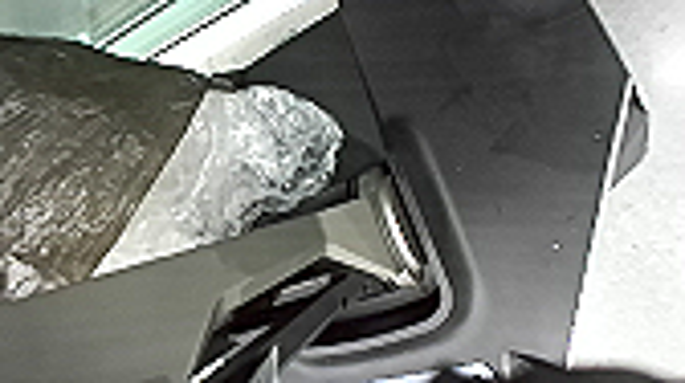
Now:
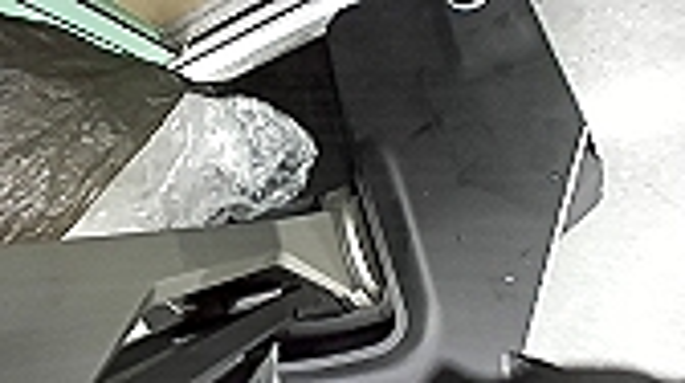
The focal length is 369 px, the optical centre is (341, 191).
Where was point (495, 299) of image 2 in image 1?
[541, 267]
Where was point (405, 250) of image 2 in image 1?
[443, 226]
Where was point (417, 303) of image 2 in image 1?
[462, 277]
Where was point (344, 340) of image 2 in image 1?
[391, 318]
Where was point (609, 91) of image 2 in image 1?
[645, 28]
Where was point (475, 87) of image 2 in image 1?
[504, 48]
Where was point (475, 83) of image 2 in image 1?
[504, 44]
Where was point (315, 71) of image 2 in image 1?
[331, 48]
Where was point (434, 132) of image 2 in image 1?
[464, 101]
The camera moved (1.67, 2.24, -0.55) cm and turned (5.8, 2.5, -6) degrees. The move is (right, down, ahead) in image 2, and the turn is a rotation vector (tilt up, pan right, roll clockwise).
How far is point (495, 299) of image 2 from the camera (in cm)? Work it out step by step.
In image 1: (541, 267)
Lens distortion: small
Corrected for the turn = (541, 267) rotated by (-5.8, -2.5, 6) degrees = (515, 325)
Shift in y = 325 - 299 = 26 px
Pixels from centre = 325 - 191 = 134 px
Depth = (focal length * move down - pixels from centre * move ahead) / shift = (369 * 2.24 - 134 * (-0.55)) / 26 = (826.56 - (-73.7)) / 26 = 900.26 / 26 = 34.6 cm
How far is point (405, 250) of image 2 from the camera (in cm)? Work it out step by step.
In image 1: (443, 226)
Lens distortion: small
Corrected for the turn = (443, 226) rotated by (-5.8, -2.5, 6) degrees = (421, 273)
Shift in y = 273 - 250 = 23 px
Pixels from centre = 273 - 191 = 82 px
Depth = (focal length * move down - pixels from centre * move ahead) / shift = (369 * 2.24 - 82 * (-0.55)) / 23 = (826.56 - (-45.1)) / 23 = 871.66 / 23 = 37.9 cm
